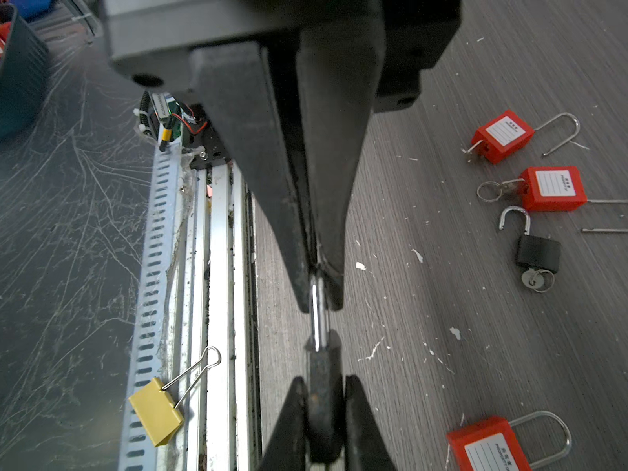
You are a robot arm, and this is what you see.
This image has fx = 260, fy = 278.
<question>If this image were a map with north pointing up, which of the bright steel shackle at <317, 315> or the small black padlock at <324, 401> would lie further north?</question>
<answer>the bright steel shackle</answer>
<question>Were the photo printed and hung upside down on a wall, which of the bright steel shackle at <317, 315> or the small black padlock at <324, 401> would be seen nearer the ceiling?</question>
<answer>the small black padlock</answer>
